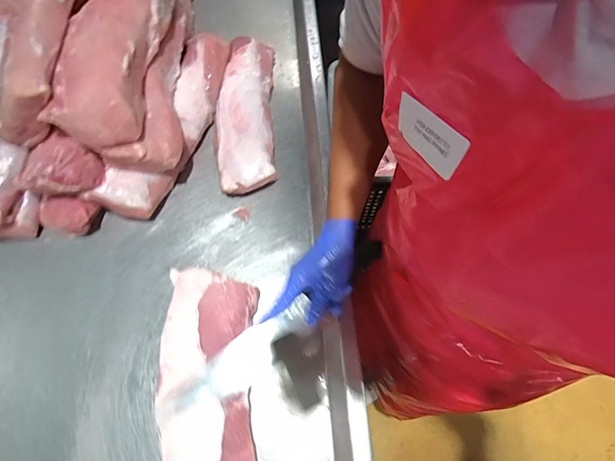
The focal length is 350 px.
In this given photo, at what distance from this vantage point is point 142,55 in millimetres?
580

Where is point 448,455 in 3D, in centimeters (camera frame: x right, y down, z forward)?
(47.3, 75.5, 117.7)

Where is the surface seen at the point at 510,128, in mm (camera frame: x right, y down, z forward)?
(100, -50, 174)

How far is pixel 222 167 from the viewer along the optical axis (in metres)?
0.627

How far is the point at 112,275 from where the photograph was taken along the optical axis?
1.893ft

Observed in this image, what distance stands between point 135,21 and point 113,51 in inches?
2.69

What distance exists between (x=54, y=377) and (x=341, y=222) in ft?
1.549

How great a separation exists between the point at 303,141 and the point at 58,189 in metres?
0.422

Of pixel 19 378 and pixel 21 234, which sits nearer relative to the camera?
pixel 19 378

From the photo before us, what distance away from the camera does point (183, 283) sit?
52.8 cm

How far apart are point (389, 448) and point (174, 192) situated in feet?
3.610

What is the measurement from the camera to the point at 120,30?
0.553 metres

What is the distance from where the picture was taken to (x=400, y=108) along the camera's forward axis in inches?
8.37

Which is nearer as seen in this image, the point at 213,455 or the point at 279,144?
the point at 213,455

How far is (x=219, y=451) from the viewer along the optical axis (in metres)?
0.427

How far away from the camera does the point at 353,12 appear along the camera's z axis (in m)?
0.337

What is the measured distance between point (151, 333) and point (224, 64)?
1.759 ft

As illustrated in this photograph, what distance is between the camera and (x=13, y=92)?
0.468 m

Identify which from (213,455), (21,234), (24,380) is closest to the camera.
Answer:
(213,455)

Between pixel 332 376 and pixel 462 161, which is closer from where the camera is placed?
pixel 462 161

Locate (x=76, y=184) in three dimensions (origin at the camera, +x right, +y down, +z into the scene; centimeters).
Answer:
(-36.5, -7.4, 54.6)

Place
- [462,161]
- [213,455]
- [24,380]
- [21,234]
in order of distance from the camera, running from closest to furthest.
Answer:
[462,161], [213,455], [24,380], [21,234]

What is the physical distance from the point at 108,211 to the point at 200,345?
31.7 cm
